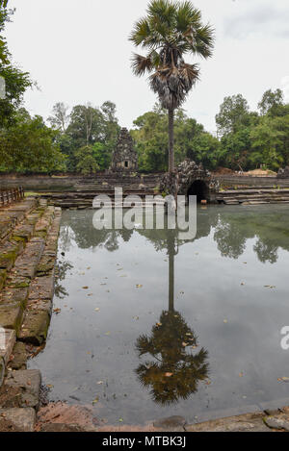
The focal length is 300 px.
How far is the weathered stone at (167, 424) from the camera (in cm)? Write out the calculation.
Edge pixels: (153, 423), (186, 423)
True span ≈ 27.6 cm
Apparent span = 186 - 153 = 33 px
Depth = focal length · true span / apparent span = 300 · 27.6 / 33 = 250.9 cm
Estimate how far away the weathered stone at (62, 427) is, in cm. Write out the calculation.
Edge pixels: (40, 428), (83, 428)
True span ≈ 34.8 cm
Apparent span = 83 - 40 = 43 px
Depth = focal length · true span / apparent span = 300 · 34.8 / 43 = 242.8 cm
